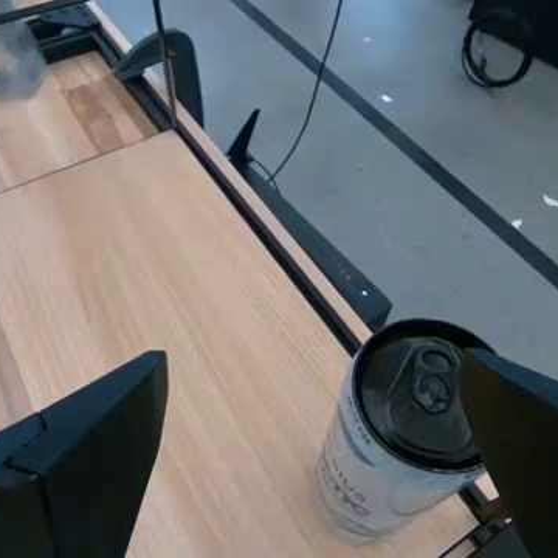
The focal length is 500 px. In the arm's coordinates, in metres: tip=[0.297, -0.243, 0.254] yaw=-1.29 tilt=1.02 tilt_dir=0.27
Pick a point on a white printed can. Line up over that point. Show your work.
White printed can: pixel (377, 489)
Going straight down, the gripper lands at: (284, 550)
Offset right in the image ~ 0.029 m
Offset up in the image ~ -0.001 m
Image right, in the arm's axes = (cos(yaw), sin(yaw)) = (cos(-1.29), sin(-1.29)) = (0.277, -0.961)
Image up, in the arm's axes = (-sin(yaw), cos(yaw)) = (0.961, 0.277)
Move = offset right * image right + offset up * image up = 0.029 * (0.277, -0.961) + (-0.001) * (0.961, 0.277) = (0.007, -0.028) m
Goal = tip + move = (0.297, -0.243) + (0.007, -0.028) = (0.304, -0.271) m
Length of the move = sqrt(0.007**2 + (-0.028)**2) = 0.029 m
Lined up already (within 0.02 m)? 0.029 >= 0.02, so no
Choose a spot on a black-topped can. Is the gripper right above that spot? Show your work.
Black-topped can: pixel (402, 459)
Going straight down, the gripper lands at: (284, 550)
Offset right in the image ~ 0.031 m
Offset up in the image ~ -0.002 m
Image right, in the arm's axes = (cos(yaw), sin(yaw)) = (cos(-1.29), sin(-1.29)) = (0.277, -0.961)
Image up, in the arm's axes = (-sin(yaw), cos(yaw)) = (0.961, 0.277)
Move = offset right * image right + offset up * image up = 0.031 * (0.277, -0.961) + (-0.002) * (0.961, 0.277) = (0.007, -0.030) m
Goal = tip + move = (0.297, -0.243) + (0.007, -0.030) = (0.304, -0.273) m
Length of the move = sqrt(0.007**2 + (-0.030)**2) = 0.031 m
Lined up (within 0.02 m)? 0.031 >= 0.02, so no
